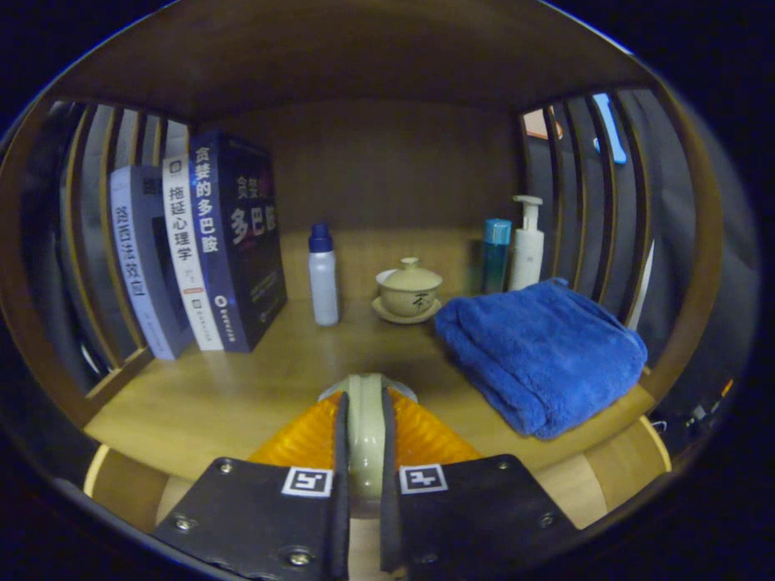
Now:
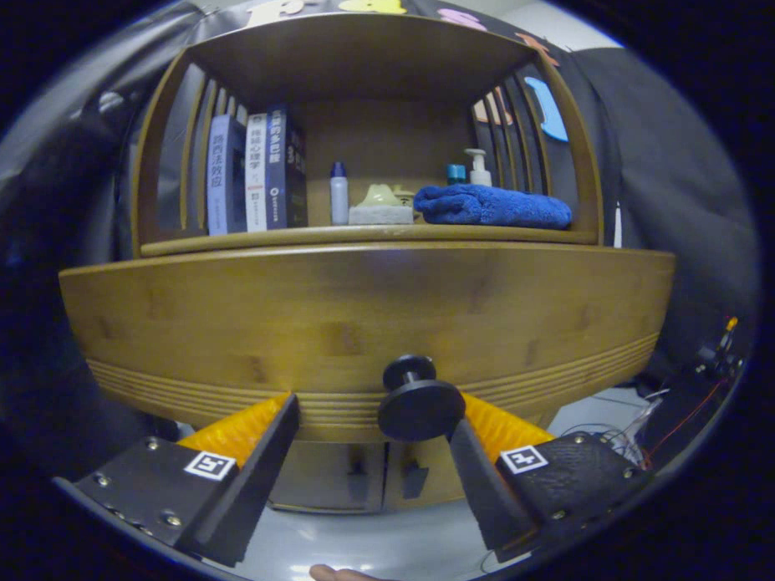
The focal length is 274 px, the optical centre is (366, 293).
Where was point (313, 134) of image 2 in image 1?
[283, 159]
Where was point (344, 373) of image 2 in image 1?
out of view
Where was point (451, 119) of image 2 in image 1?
[490, 133]
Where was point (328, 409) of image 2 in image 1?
out of view
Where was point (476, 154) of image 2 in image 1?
[528, 204]
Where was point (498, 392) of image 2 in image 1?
out of view
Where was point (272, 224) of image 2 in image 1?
[228, 344]
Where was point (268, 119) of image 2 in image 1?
[191, 165]
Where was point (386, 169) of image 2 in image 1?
[398, 211]
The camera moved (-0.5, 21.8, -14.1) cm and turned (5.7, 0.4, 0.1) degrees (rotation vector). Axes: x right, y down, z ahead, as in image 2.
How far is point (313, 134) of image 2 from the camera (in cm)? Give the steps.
Same point in image 1: (283, 159)
Lens distortion: too large to triangulate
Depth by eye ≈ 50.6 cm
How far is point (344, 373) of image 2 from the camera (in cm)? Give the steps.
Same point in image 1: out of view, so can't triangulate
Depth by eye ≈ 14.1 cm
